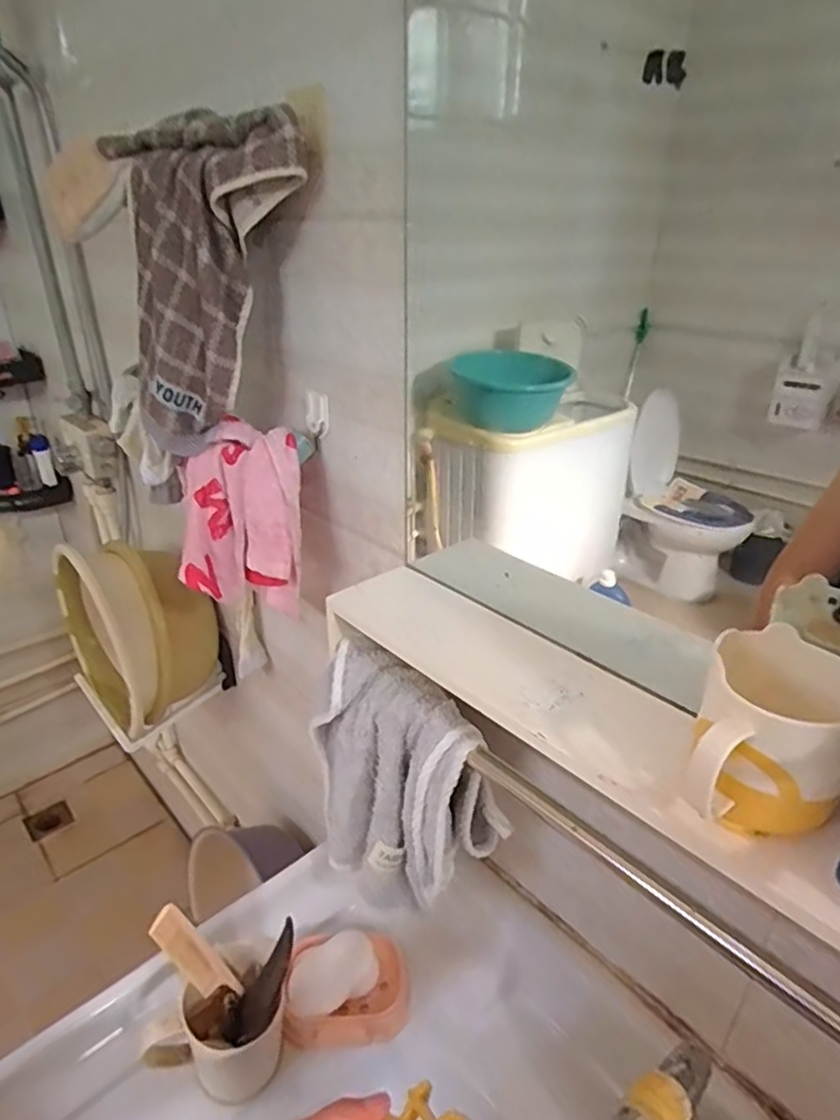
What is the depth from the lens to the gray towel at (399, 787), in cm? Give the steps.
Edges: (381, 648), (382, 908)
True span parallel to the image plane ~ 24.3 cm
Span in the image = sqrt((382 - 381)**2 + (908 - 648)**2) = 260 px
Focal length ~ 650 px
Distance from the camera = focal length * true span / span in the image = 650 * 24.3 / 260 = 60.8 cm
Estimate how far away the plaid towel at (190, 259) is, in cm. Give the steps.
Edges: (145, 127), (201, 447)
True span parallel to the image plane ~ 31.2 cm
Span in the image = sqrt((201 - 145)**2 + (447 - 127)**2) = 325 px
Distance from the camera = focal length * true span / span in the image = 650 * 31.2 / 325 = 62.4 cm
